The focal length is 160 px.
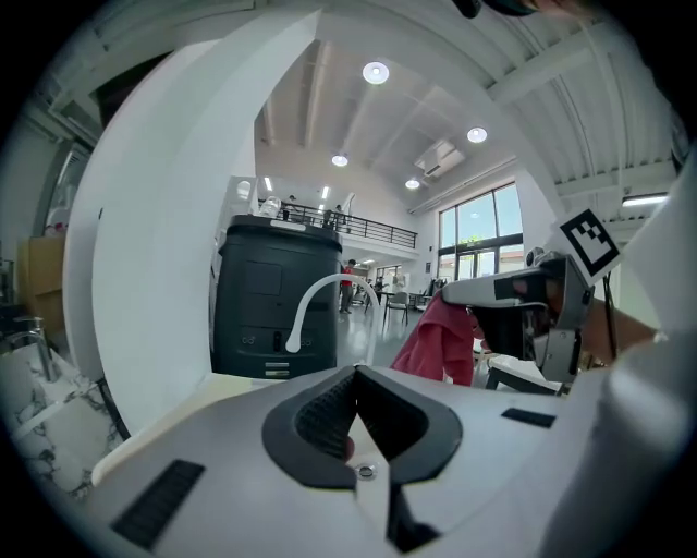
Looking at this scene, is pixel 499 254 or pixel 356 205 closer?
pixel 499 254

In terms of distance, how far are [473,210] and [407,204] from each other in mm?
2654

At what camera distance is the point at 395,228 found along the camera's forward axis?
637.2 cm

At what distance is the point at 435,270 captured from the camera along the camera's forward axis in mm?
5817

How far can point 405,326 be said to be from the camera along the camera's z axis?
143.99 inches

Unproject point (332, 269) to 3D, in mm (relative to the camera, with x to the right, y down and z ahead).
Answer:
(-82, -53, 730)

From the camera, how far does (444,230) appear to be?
5693mm

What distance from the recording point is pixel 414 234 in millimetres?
6673

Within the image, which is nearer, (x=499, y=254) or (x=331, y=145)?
(x=499, y=254)

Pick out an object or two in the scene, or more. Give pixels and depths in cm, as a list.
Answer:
- red towel (441, 341): 16.2 cm

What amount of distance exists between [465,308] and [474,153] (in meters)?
6.314

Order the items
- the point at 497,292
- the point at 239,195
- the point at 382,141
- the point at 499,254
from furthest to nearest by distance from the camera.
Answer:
the point at 382,141, the point at 499,254, the point at 239,195, the point at 497,292

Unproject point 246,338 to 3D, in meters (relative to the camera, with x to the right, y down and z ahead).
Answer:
(-0.413, 0.225, 0.569)

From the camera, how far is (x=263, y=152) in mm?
4479

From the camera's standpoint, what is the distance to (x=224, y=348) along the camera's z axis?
540mm

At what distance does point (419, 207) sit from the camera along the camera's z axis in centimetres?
607.5

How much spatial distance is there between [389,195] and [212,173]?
6890 mm

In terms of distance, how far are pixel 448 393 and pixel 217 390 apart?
44.9 cm
